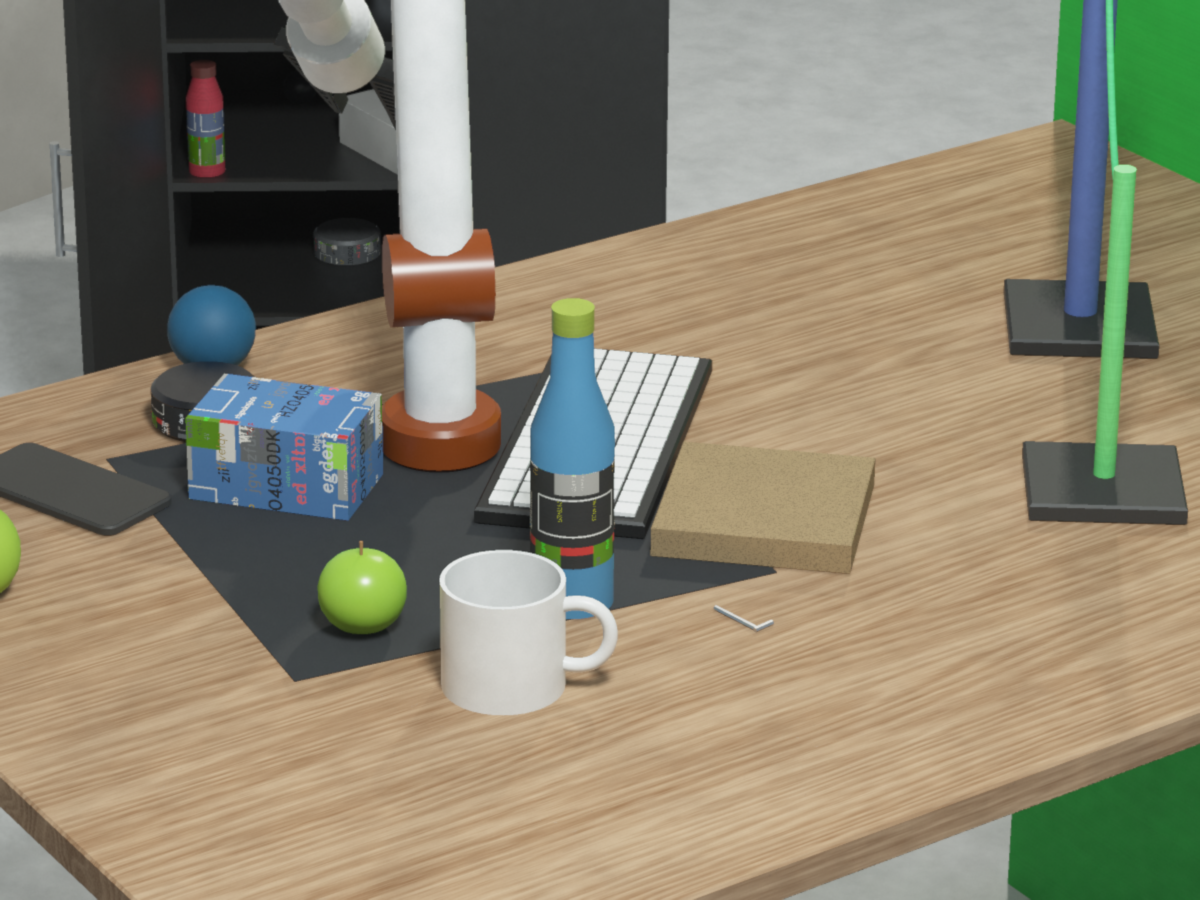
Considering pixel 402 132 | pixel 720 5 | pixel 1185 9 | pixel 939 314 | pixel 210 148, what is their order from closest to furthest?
1. pixel 402 132
2. pixel 939 314
3. pixel 1185 9
4. pixel 210 148
5. pixel 720 5

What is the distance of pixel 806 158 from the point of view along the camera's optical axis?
594.0cm

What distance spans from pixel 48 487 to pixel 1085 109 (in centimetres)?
88.8

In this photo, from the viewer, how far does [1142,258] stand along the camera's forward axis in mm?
3466

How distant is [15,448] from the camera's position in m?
3.095

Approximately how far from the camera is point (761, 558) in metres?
2.942

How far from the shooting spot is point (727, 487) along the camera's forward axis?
300.7 cm

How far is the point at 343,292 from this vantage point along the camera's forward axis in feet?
16.460

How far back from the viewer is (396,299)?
3018mm

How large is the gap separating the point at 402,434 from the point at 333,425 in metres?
0.091

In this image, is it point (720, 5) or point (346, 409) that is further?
point (720, 5)

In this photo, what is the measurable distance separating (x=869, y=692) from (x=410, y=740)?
323mm

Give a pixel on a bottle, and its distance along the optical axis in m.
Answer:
[574, 462], 2.815 m

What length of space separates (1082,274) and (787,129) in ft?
9.079

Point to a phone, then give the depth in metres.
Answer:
[76,490], 3.031 metres

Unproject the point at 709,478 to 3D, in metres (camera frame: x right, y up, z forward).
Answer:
(0.082, -0.021, 3.020)

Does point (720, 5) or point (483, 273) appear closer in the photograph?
point (483, 273)

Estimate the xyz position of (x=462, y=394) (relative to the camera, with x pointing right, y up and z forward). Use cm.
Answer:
(-10.5, 4.3, 307.6)

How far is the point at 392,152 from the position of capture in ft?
16.039
